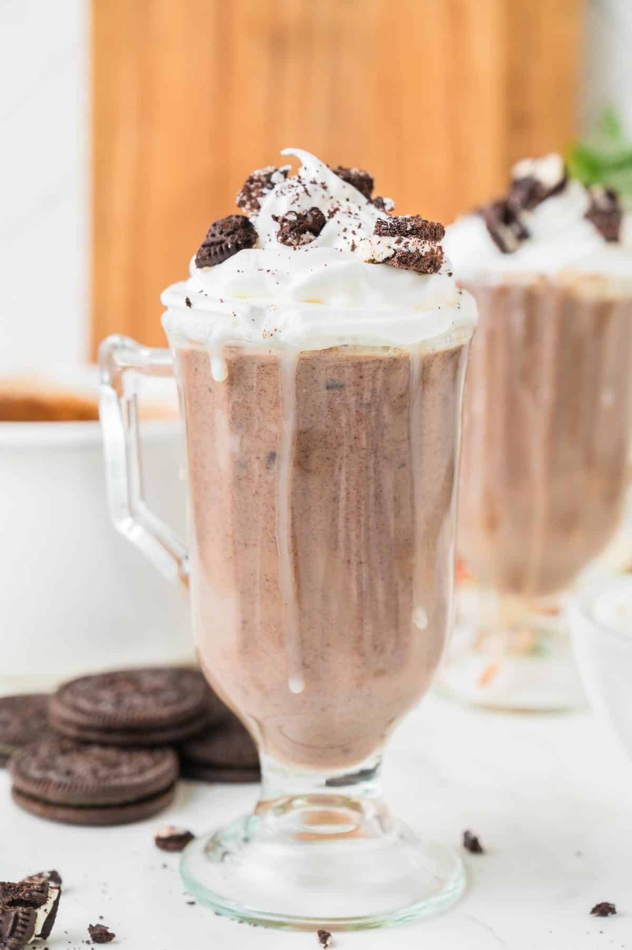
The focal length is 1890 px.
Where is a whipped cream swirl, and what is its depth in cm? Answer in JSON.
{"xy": [315, 283], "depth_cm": 43.3}
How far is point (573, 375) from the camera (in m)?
0.590
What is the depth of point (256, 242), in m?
0.449
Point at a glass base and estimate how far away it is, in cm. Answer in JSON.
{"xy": [323, 863], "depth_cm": 46.5}
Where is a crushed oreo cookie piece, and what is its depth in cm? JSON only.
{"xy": [402, 253], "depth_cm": 43.6}
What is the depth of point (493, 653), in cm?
63.1
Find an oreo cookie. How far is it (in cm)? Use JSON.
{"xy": [136, 706], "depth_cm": 53.7}
